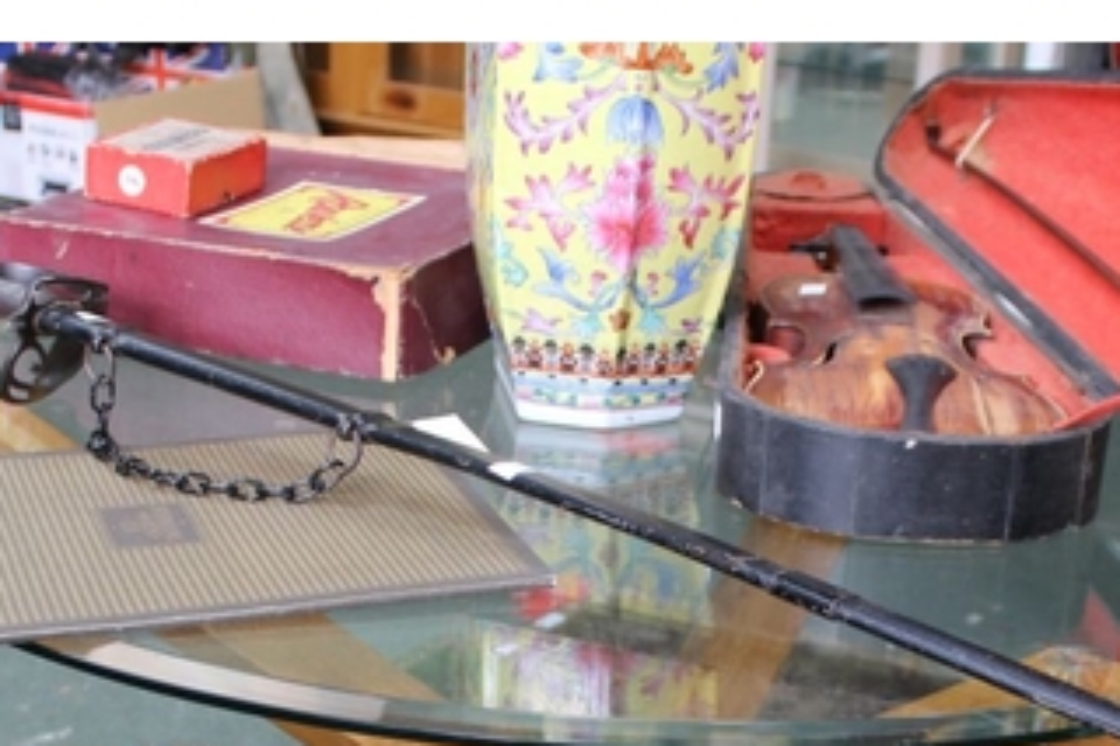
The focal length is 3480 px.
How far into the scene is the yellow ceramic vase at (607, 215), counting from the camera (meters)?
2.230 m

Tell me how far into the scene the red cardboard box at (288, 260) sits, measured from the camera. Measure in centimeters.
232.7 cm

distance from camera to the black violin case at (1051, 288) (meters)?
2.455 m

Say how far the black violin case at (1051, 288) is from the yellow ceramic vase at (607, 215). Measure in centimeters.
38.6 cm

